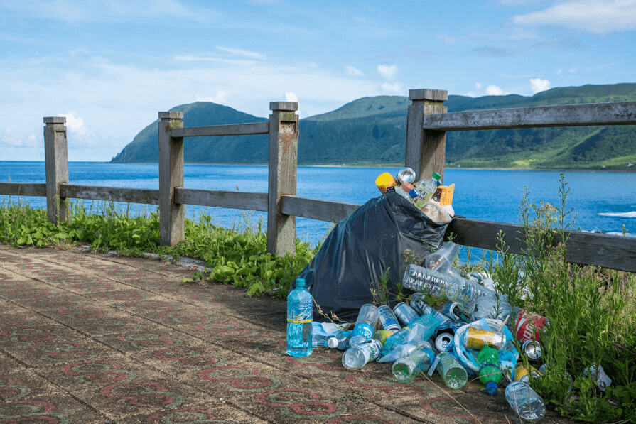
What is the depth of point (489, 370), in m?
2.941
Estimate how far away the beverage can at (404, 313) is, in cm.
366.8
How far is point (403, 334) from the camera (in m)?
3.396
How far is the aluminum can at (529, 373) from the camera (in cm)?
286.8
